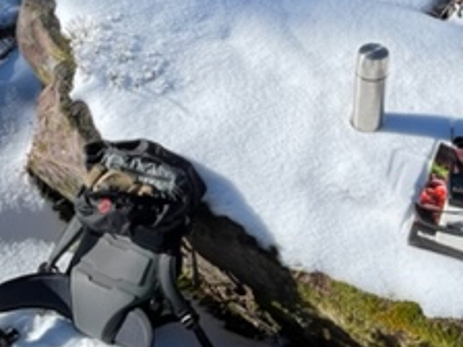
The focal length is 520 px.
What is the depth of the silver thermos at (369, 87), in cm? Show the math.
Edges: (374, 42), (366, 132)
Actual span parallel to the image plane ≈ 33.8 cm
Span in the image = √((374 - 366)² + (132 - 42)²) = 90 px
Distance from the camera = focal length × actual span / span in the image = 520 × 33.8 / 90 = 195.3 cm
